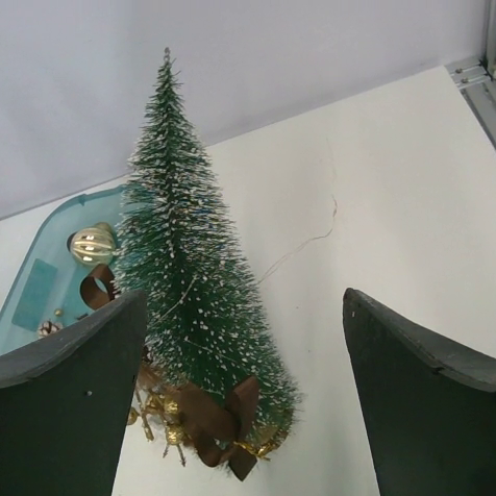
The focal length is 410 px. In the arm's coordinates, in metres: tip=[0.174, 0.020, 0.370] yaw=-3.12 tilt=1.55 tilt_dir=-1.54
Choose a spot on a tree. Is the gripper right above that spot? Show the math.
Tree: at (211, 341)
Spot straight below the gripper: (381, 467)
Error right in the picture ≈ -0.058 m
Error up in the picture ≈ 0.032 m
Picture right, in the arm's axes = (cos(yaw), sin(yaw)) = (cos(-3.12), sin(-3.12)) = (-1.000, -0.022)
Picture up, in the arm's axes = (-sin(yaw), cos(yaw)) = (0.022, -1.000)
Move = error right * picture right + error up * picture up = -0.058 * (-1.000, -0.022) + 0.032 * (0.022, -1.000) = (0.059, -0.031) m
New position = tip + move = (0.174, 0.020) + (0.059, -0.031) = (0.233, -0.011) m
Length of the move = sqrt(0.059^2 + (-0.031)^2) = 0.067 m
Lined up (within 0.02 m)? 0.067 >= 0.02, so no
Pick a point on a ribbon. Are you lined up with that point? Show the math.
Ribbon: at (207, 422)
Spot straight below the gripper: (381, 467)
Error right in the picture ≈ -0.079 m
Error up in the picture ≈ -0.004 m
Picture right, in the arm's axes = (cos(yaw), sin(yaw)) = (cos(-3.12), sin(-3.12)) = (-1.000, -0.022)
Picture up, in the arm's axes = (-sin(yaw), cos(yaw)) = (0.022, -1.000)
Move = error right * picture right + error up * picture up = -0.079 * (-1.000, -0.022) + (-0.004) * (0.022, -1.000) = (0.079, 0.006) m
New position = tip + move = (0.174, 0.020) + (0.079, 0.006) = (0.253, 0.026) m
Length of the move = sqrt(0.079^2 + 0.006^2) = 0.079 m
Lined up (within 0.02 m)? 0.079 >= 0.02, so no
